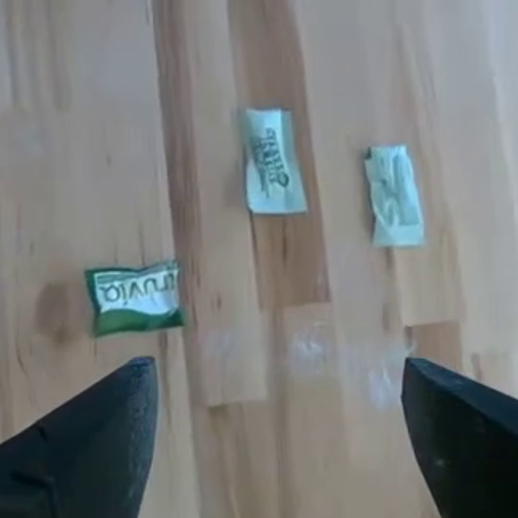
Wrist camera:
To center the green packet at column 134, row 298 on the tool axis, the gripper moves 64 mm to the left and 44 mm down.
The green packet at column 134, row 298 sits 172 mm from the gripper's fingertips.
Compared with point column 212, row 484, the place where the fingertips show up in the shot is higher.
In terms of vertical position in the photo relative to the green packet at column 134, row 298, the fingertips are further down.
